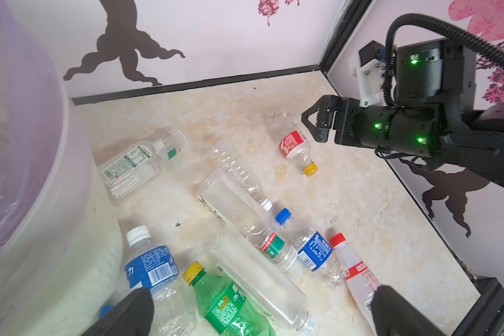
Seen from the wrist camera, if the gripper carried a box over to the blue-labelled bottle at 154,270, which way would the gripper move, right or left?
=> Left
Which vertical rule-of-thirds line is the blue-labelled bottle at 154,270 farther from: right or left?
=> Right
